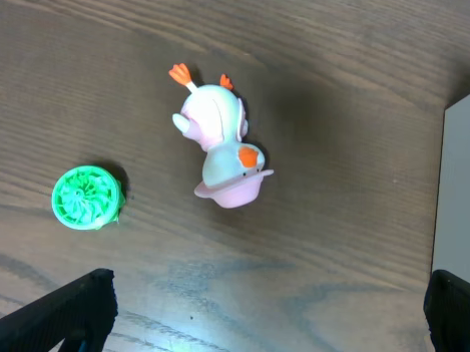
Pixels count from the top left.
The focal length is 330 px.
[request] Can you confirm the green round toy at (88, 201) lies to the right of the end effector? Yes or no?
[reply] No
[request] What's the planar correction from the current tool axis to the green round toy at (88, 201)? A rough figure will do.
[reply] 14cm left, then 6cm down
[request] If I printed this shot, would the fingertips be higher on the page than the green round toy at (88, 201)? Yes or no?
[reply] No
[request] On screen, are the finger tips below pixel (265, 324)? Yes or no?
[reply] No
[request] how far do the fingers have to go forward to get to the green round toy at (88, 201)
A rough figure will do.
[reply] Around 15cm
